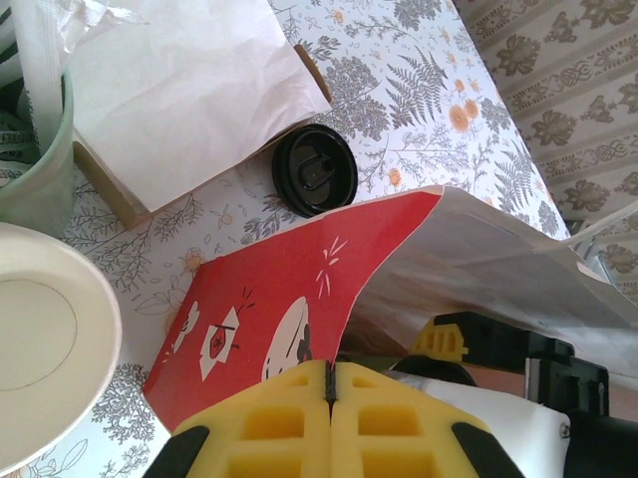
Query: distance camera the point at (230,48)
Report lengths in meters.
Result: 0.329
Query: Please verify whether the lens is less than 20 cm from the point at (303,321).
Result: Yes.
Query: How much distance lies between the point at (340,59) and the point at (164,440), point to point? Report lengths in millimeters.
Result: 427
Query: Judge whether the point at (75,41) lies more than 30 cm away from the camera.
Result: No.
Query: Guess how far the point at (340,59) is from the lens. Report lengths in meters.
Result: 0.458
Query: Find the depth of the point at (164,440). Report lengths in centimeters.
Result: 29.4
